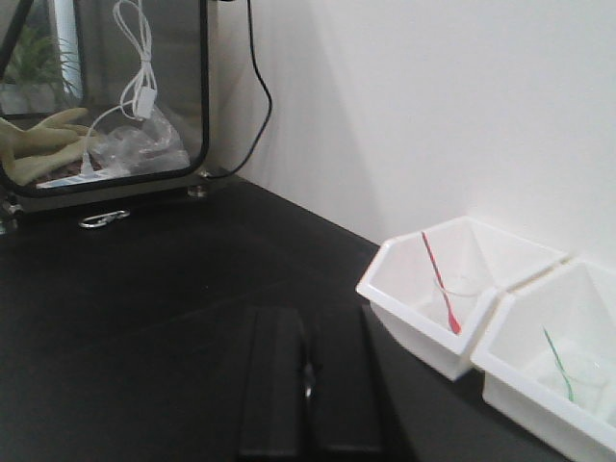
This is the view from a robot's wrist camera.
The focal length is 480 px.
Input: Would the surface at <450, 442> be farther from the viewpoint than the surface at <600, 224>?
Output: No.
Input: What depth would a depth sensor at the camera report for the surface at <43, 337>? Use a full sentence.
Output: Looking through the camera, the surface at <43, 337> is about 55.8 centimetres away.
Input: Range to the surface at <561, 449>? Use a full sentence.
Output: The camera is separated from the surface at <561, 449> by 45.0 centimetres.
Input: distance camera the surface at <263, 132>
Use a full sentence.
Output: The estimated depth of the surface at <263, 132> from the camera is 108.0 centimetres.
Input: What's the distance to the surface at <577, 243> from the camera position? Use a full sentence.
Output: The surface at <577, 243> sits 60.7 centimetres from the camera.
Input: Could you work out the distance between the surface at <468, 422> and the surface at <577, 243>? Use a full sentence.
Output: Taking depth into account, the surface at <468, 422> and the surface at <577, 243> are 61.7 centimetres apart.
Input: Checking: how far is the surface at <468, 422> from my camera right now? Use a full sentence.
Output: The distance from the camera to the surface at <468, 422> comes out to 7.5 centimetres.
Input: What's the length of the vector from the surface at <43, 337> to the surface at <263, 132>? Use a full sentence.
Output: The Euclidean distance from the surface at <43, 337> to the surface at <263, 132> measures 65.1 centimetres.
